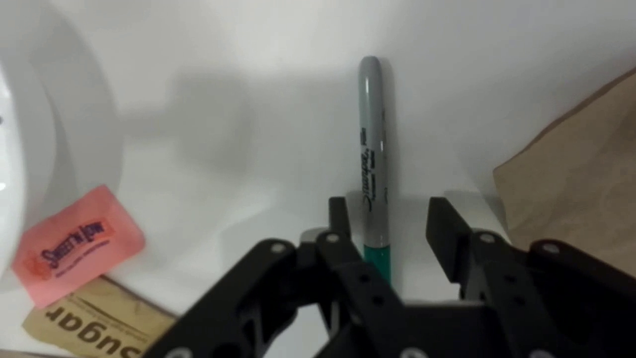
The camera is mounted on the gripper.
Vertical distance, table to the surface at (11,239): 70 millimetres.
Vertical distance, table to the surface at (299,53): 0 millimetres.
